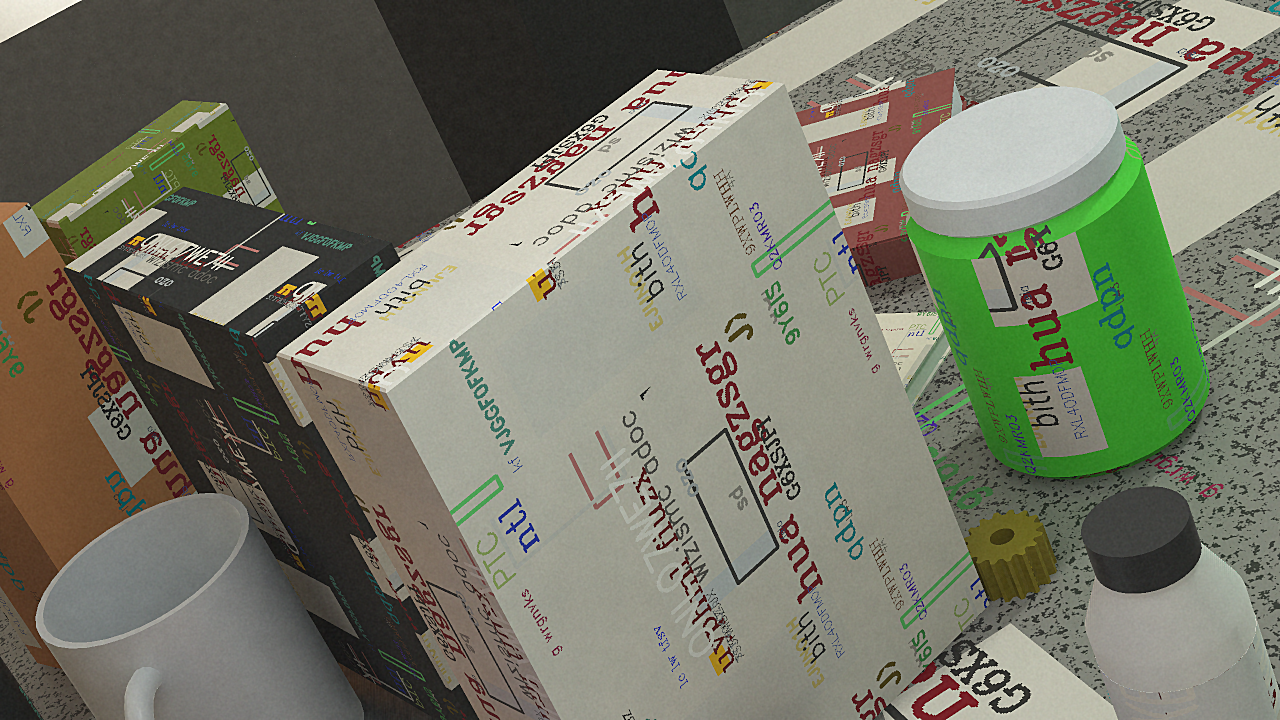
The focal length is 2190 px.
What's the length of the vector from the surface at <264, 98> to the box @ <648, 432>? Around 347.3 cm.
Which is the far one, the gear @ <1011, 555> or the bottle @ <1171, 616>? The gear.
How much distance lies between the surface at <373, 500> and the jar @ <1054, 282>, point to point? Around 25.0 cm.
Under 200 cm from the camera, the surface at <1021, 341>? Yes.
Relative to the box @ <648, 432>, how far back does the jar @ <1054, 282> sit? Around 9.8 cm.
